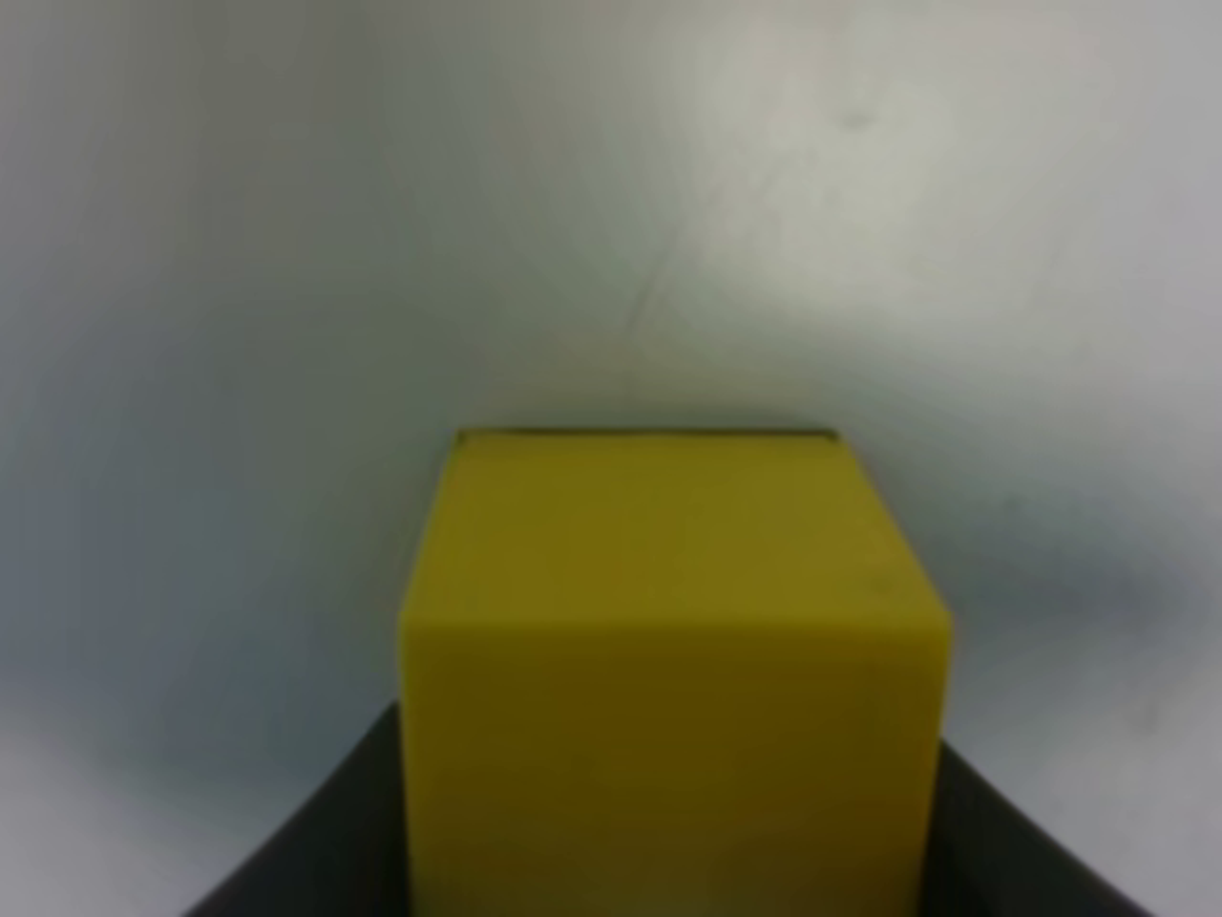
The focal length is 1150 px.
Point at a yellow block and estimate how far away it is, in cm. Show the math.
Position in the image: (676, 639)
Edge pixels: (403, 675), (944, 675)
Size in the image = 944 − 403 = 541 px
Physical size ≈ 4.0 cm
Depth = focal length × physical size / size in the image = 1150 × 4.0 / 541 = 8.5 cm
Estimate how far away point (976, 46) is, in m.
0.106
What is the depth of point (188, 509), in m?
0.122
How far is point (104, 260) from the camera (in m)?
0.111
